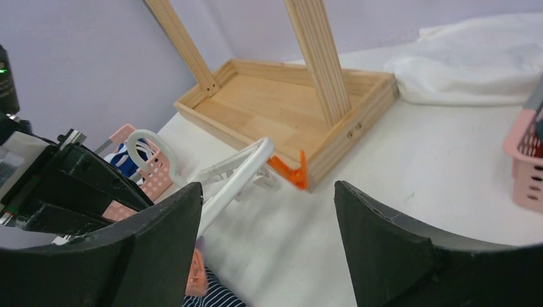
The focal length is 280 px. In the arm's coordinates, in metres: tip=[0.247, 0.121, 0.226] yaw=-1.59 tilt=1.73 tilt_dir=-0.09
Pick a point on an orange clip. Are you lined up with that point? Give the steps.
Orange clip: at (291, 174)
Where the gripper would land if it went straight down: below the image
Offset right in the image ≈ -0.015 m
Offset up in the image ≈ 0.094 m
Image right, in the arm's axes = (cos(yaw), sin(yaw)) = (cos(-1.59), sin(-1.59)) = (-0.019, -1.000)
Image up, in the arm's axes = (-sin(yaw), cos(yaw)) = (1.000, -0.019)
Move = offset right · image right + offset up · image up = -0.015 · (-0.019, -1.000) + 0.094 · (1.000, -0.019) = (0.094, 0.013) m
Goal = tip + move = (0.247, 0.121) + (0.094, 0.013) = (0.341, 0.134) m
Distance to move = √(0.094² + 0.013²) = 0.095 m
Lined up (within 0.02 m)? 0.095 ≥ 0.02, so no
